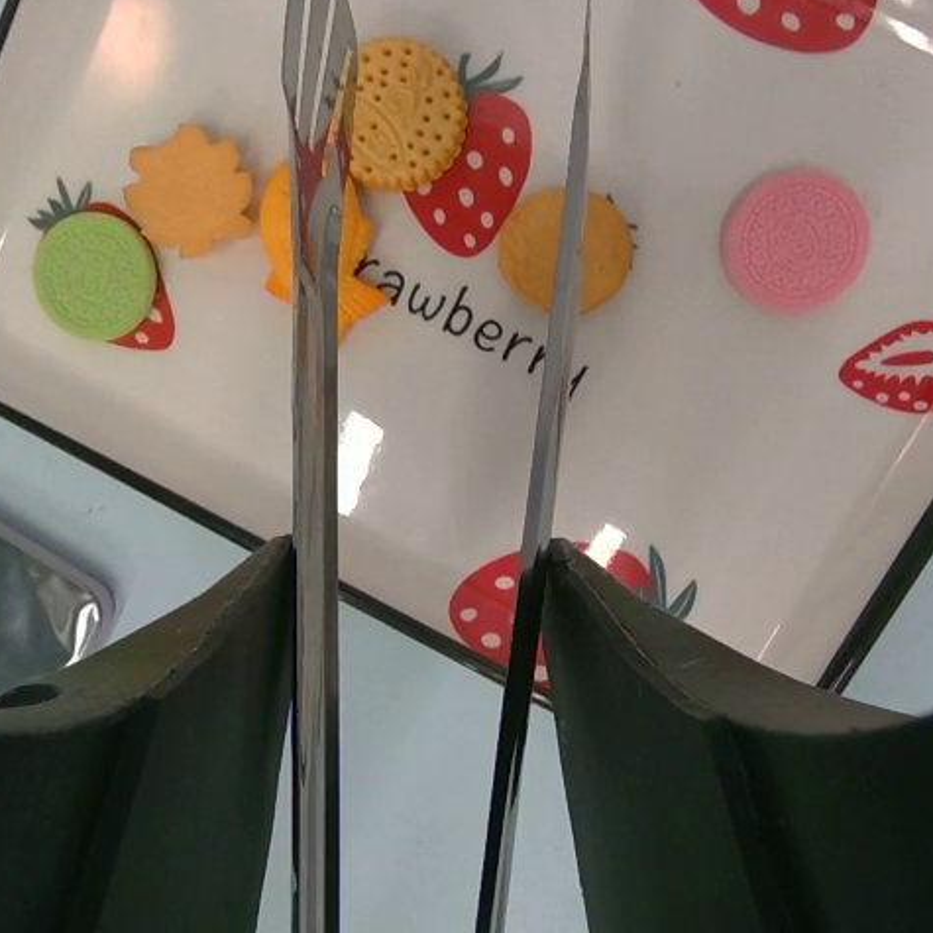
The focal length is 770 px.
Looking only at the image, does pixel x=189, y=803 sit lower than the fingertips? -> Yes.
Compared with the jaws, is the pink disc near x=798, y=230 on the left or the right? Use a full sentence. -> The pink disc near x=798, y=230 lies to the gripper's right.
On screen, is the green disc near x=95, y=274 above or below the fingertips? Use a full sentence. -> The green disc near x=95, y=274 appears above the fingertips in the camera image.
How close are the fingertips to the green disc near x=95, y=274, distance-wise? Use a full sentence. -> The green disc near x=95, y=274 is located 186 mm from the end effector's fingertips.
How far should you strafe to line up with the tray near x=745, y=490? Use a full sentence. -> Laterally, the tray near x=745, y=490 lies away from the gripper tips by 111 mm to the right.
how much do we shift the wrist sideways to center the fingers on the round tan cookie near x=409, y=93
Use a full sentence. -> To line the gripper up with the round tan cookie near x=409, y=93, it needs to move 4 mm to the left.
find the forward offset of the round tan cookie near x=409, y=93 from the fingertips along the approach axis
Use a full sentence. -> The remaining forward travel before the fingers are even with the round tan cookie near x=409, y=93 is 169 mm.
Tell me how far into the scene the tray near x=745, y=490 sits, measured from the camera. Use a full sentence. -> The z-distance from the camera to the tray near x=745, y=490 is 262 mm.
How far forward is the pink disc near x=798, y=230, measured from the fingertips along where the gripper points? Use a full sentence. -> The forward offset of the pink disc near x=798, y=230 from the gripper's fingertips along the approach axis is 134 mm.
